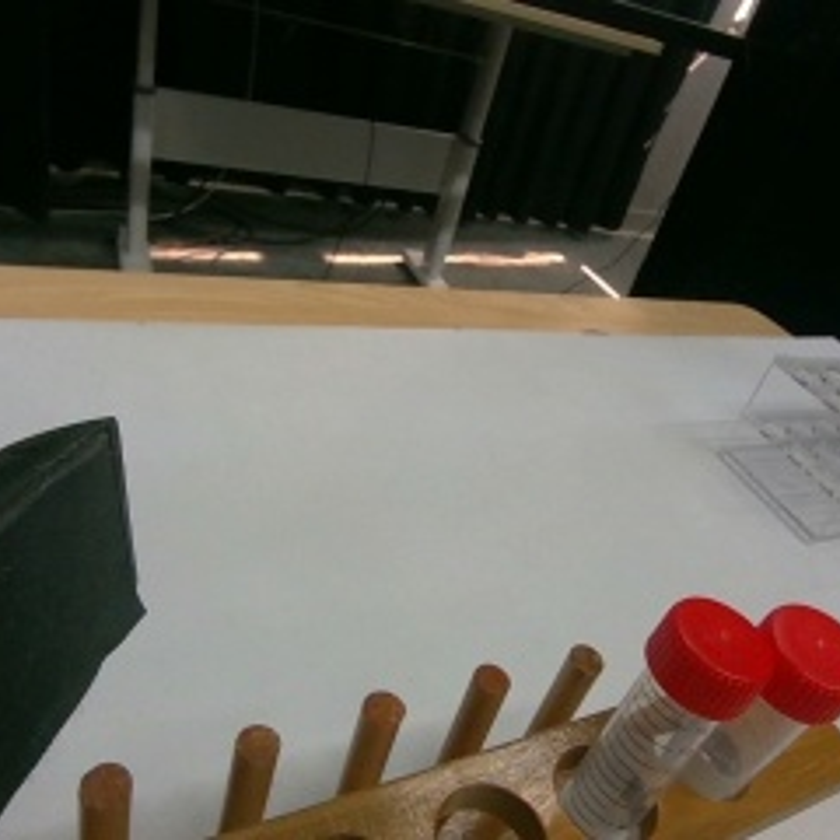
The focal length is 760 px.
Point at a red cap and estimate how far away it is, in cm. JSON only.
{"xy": [712, 656], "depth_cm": 13.6}
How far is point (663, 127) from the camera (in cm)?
271.6
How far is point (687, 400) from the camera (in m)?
0.51
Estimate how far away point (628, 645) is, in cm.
31.7
